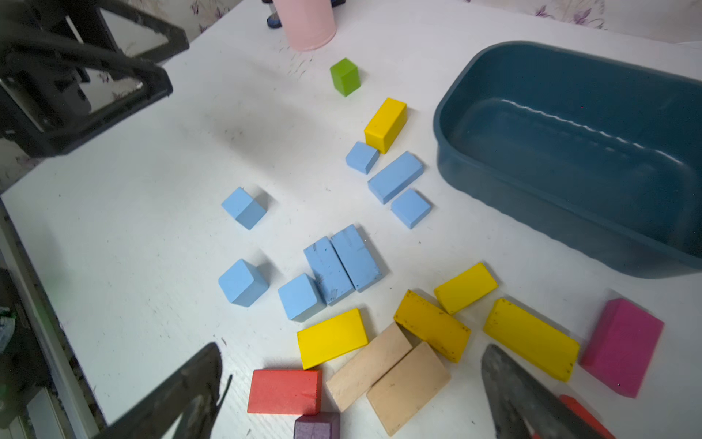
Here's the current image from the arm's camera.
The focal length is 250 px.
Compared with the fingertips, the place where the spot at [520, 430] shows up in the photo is lower.
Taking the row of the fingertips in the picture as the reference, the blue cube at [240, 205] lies above it.
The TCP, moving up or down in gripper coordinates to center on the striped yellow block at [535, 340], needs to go 8.2 cm down.
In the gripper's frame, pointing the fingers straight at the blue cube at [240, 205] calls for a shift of 13.2 cm left and 2.6 cm down.
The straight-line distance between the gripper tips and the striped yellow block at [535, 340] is 18.1 cm.
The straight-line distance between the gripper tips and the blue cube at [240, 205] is 23.6 cm.
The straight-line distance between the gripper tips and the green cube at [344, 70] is 35.4 cm.
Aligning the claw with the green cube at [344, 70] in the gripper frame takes 1.5 cm left and 10.6 cm up.
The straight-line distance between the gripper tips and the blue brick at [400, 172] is 21.9 cm.
